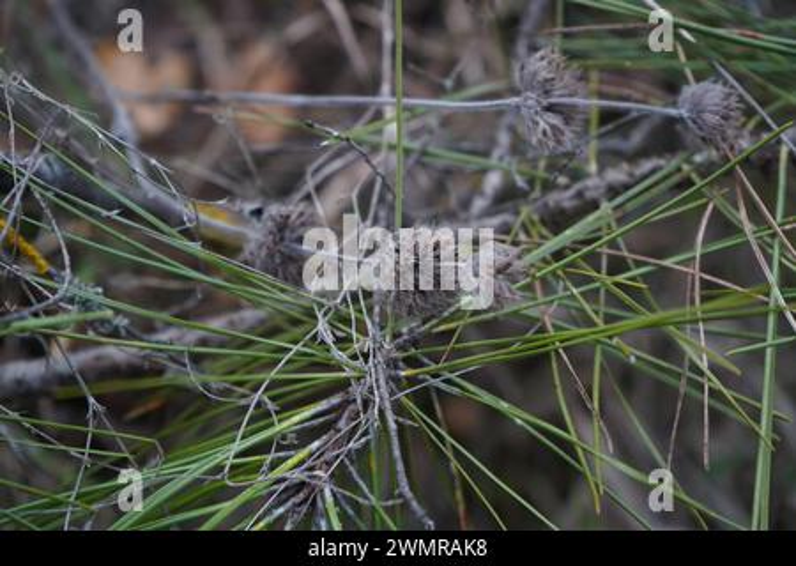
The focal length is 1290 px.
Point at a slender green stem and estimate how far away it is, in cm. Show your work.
Position in the image: (770, 372)
Edges: (759, 527), (784, 145)
Span in pixels = sqrt((784 - 759)^2 + (527 - 145)^2) = 383 px
Physical span: about 6.9 cm
Distance = focal length * physical span / span in pixels = 1290 * 6.9 / 383 = 23.2 cm
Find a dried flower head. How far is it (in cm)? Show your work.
Position in the image: (538, 103)
Edges: (542, 50), (559, 151)
Span in pixels = sqrt((559 - 542)^2 + (151 - 50)^2) = 102 px
Physical span: about 2.1 cm
Distance = focal length * physical span / span in pixels = 1290 * 2.1 / 102 = 26.6 cm
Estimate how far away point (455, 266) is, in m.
0.227
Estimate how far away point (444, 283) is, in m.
0.229
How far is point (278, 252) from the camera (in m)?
0.267
